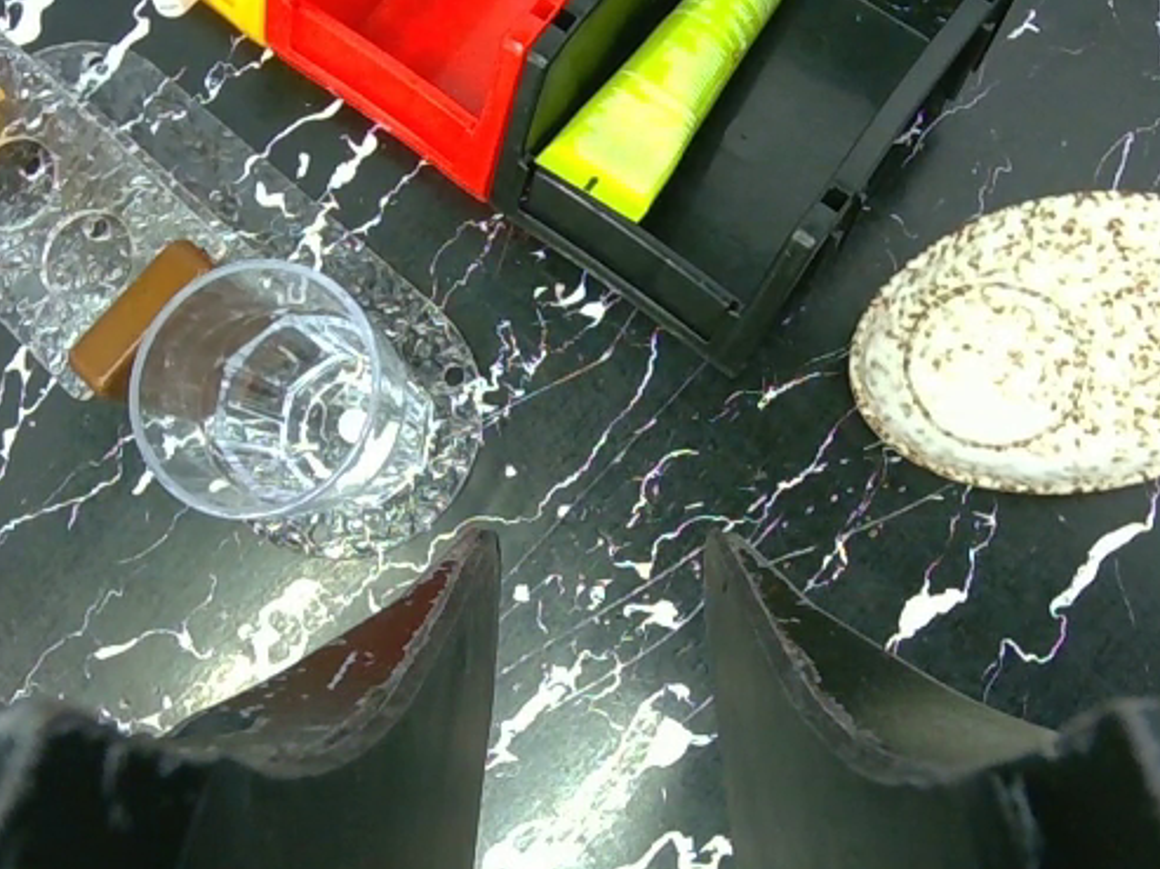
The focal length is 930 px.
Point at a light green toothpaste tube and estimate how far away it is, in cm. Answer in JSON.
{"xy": [624, 140], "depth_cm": 34.3}
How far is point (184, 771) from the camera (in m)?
0.041
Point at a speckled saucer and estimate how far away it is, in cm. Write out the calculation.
Pixel: (1085, 340)
Edge pixels: (1078, 194), (1078, 491)
Span in the image = 491 - 194 = 297 px
Real span ≈ 11.7 cm
Distance = focal length · real span / span in the image = 930 · 11.7 / 297 = 36.6 cm
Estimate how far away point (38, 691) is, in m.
0.377
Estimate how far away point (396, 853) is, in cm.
7.5
